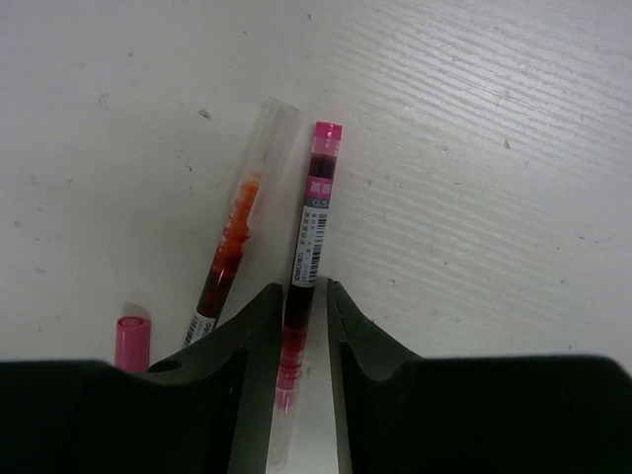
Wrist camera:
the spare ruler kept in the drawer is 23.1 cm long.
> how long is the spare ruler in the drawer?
23.1 cm
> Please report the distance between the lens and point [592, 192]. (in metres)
0.139 m
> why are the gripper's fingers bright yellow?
they aren't yellow, the gripper's fingers are black.
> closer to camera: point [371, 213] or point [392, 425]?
point [392, 425]
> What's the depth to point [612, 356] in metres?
0.153 m
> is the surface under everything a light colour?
yes, it's pale
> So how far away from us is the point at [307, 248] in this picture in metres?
0.144 m
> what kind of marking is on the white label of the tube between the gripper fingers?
it has a barcode with some small printed text.
